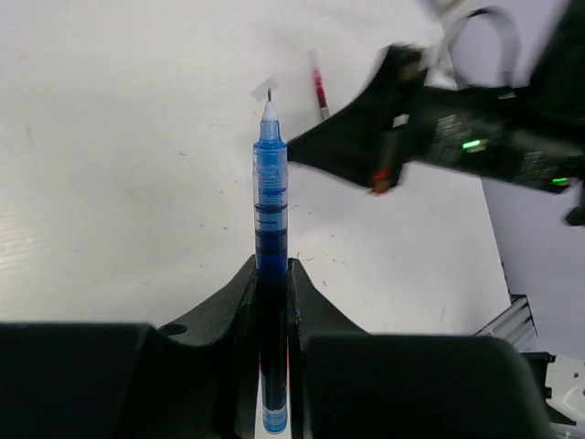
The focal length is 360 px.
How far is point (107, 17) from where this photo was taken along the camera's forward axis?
1.112ft

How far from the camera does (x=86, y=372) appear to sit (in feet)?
0.103

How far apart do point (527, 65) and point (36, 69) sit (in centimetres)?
78.7

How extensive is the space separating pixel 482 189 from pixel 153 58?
2.122 feet

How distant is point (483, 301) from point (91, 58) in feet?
2.304

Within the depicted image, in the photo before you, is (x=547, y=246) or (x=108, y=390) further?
(x=547, y=246)

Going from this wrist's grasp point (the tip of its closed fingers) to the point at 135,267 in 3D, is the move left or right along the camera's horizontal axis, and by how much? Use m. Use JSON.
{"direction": "left", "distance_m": 0.134}

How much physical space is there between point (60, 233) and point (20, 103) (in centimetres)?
11.1

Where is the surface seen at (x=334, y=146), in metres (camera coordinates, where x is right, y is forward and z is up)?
(0.034, 0.282, 0.059)

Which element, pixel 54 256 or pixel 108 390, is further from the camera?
pixel 54 256

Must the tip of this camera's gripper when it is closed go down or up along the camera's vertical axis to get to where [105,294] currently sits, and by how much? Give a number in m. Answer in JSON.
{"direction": "down", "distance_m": 0.044}

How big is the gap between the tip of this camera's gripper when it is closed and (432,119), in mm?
156

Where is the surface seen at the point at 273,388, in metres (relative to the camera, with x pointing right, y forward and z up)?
(-0.006, 0.127, -0.059)

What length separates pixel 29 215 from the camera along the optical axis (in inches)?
11.07

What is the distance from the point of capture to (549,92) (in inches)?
7.77

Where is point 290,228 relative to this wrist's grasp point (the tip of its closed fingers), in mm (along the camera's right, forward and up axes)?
(5, 278, 10)

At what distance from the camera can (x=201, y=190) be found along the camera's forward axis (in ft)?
1.211

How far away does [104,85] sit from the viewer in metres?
0.329

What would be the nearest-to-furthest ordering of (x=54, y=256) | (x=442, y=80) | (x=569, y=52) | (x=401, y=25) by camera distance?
(x=569, y=52)
(x=54, y=256)
(x=401, y=25)
(x=442, y=80)

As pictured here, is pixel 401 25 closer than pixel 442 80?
Yes

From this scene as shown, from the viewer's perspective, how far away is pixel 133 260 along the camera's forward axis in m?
0.322

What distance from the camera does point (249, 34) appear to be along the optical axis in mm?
435

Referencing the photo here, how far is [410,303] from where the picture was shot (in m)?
0.536

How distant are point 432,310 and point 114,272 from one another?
466mm

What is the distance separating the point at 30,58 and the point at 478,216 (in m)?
0.717

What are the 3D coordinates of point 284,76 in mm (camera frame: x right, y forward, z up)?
(-8, 457, 186)

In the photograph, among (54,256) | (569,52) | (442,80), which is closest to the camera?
(569,52)
